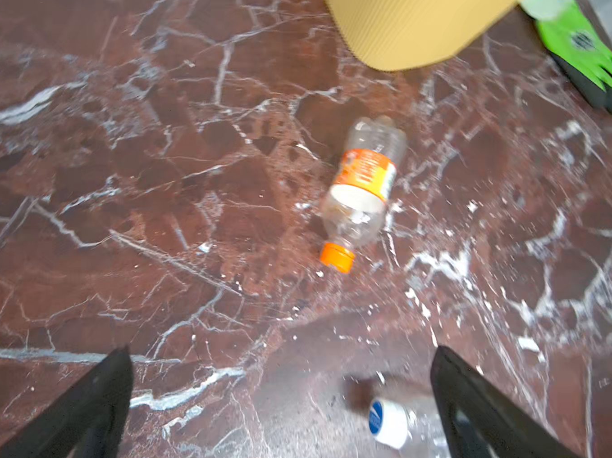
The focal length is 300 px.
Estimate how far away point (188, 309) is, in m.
0.292
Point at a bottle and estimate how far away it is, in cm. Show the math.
Position in the image: (353, 204)
Edges: (331, 266), (389, 118)
Size in pixels = √((389 - 331)² + (266 - 118)²) = 159 px
Actual size ≈ 15.6 cm
Depth = focal length × actual size / size in pixels = 300 × 15.6 / 159 = 29.4 cm
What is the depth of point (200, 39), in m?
0.368
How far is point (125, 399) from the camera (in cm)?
9.2
